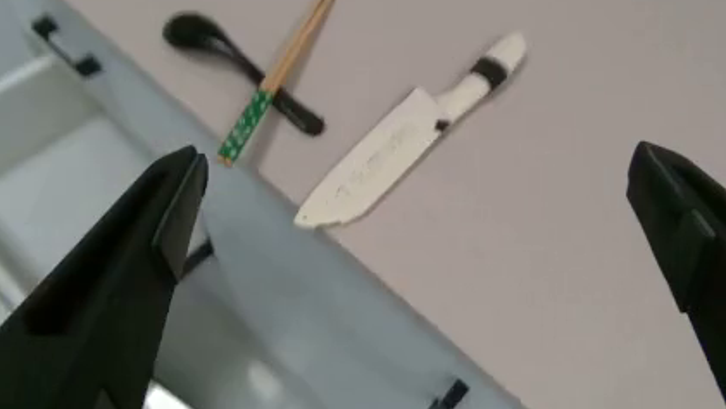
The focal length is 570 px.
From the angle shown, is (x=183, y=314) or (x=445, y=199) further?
(x=183, y=314)

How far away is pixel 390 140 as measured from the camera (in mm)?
438

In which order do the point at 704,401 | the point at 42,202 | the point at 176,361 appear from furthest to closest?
the point at 176,361
the point at 42,202
the point at 704,401

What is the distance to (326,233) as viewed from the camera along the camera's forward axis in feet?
1.336

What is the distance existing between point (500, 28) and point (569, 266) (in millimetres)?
236

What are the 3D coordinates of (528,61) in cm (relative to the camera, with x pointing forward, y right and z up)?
(50.6, 15.0, 13.1)

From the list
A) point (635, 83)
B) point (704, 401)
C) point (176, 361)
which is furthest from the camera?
point (176, 361)

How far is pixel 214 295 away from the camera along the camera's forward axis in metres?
1.115

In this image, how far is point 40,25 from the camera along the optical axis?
2.070 ft

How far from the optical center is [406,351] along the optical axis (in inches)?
20.82

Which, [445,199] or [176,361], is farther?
[176,361]

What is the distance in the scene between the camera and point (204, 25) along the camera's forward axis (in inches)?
17.94

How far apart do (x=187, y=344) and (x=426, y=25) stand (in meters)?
0.807

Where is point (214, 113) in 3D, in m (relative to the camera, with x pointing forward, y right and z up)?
(0.447, -0.119, 0.073)

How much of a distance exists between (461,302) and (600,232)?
0.429 feet

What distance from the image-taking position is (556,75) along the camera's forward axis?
19.78 inches

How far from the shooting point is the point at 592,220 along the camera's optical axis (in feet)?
1.439

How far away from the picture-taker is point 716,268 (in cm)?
9.0

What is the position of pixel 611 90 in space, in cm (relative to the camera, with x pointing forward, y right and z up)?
(50.1, 22.5, 10.3)

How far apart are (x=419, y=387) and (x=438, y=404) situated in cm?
8.2

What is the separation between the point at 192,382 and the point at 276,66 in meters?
0.782

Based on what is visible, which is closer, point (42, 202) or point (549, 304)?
point (549, 304)

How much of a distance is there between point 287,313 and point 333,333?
0.137 m
